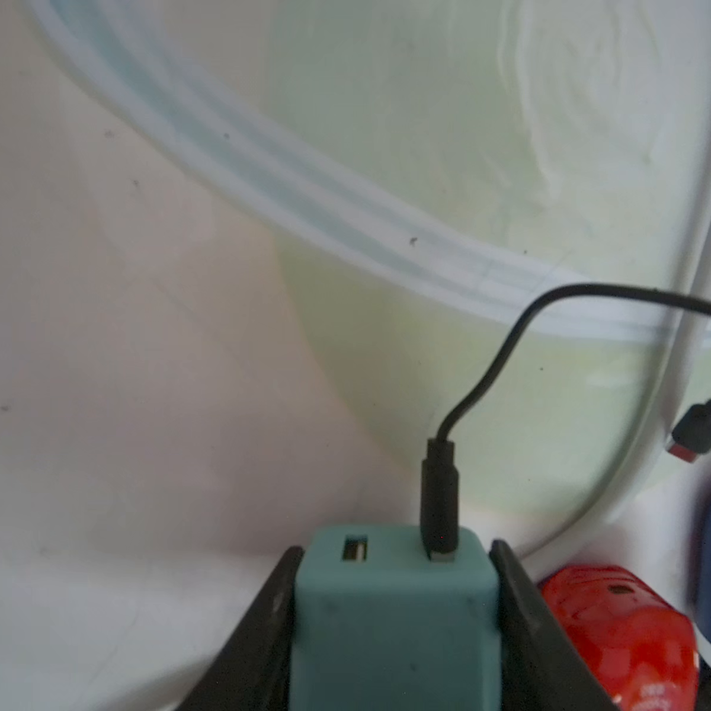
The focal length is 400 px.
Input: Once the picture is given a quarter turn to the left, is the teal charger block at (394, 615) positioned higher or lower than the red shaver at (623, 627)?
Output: Lower.
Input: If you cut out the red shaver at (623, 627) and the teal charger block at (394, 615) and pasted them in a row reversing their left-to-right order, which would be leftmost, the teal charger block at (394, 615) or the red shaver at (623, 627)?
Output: The red shaver.
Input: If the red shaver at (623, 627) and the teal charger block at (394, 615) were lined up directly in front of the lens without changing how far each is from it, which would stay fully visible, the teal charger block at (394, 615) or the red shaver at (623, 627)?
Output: The teal charger block.
